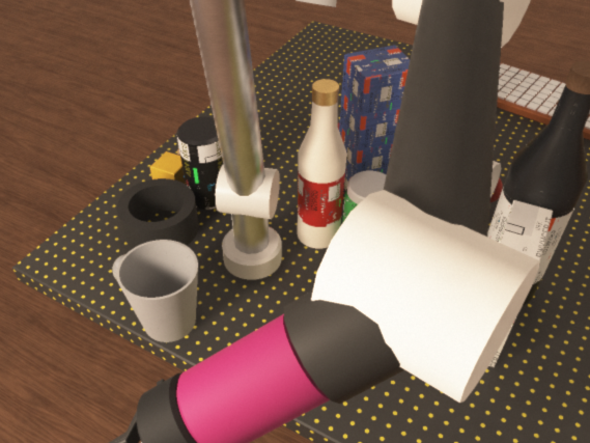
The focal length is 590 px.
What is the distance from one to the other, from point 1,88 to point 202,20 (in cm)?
211.0

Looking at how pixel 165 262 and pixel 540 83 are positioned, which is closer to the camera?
pixel 165 262

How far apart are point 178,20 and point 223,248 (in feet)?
7.25

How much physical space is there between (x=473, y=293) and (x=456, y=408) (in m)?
0.41

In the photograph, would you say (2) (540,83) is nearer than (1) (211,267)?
No

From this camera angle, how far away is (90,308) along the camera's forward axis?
2.395 feet

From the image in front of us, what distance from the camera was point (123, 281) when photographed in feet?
2.15

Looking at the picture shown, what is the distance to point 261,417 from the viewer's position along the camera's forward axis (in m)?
0.32

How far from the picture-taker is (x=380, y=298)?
0.29 m

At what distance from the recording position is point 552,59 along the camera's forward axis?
2.44 m

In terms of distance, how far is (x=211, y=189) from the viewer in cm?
83.5

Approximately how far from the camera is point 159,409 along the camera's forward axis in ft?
1.08

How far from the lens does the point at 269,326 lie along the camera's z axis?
1.084 ft

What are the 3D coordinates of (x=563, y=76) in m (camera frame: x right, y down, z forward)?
(1.031, -0.556, 2.342)

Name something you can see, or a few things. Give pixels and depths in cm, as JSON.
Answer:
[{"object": "can", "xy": [200, 159], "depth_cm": 79.8}, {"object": "bottle", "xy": [321, 170], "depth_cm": 71.7}]

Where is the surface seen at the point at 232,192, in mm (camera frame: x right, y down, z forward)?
(-73, -33, 683)

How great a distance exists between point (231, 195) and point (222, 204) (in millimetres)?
18
